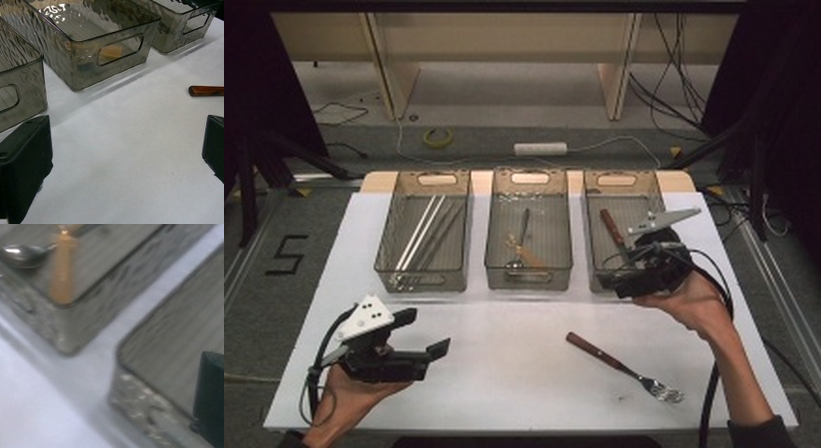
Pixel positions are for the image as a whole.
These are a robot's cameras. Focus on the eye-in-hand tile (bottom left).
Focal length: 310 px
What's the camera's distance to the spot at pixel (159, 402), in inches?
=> 6.6 inches
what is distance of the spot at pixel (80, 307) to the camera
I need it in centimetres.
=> 19.8 centimetres
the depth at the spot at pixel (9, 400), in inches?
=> 9.1 inches
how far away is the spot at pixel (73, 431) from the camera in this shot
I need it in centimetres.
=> 22.5 centimetres
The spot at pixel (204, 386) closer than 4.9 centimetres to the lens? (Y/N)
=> N
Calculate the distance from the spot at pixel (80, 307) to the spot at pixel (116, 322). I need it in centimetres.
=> 8.0 centimetres
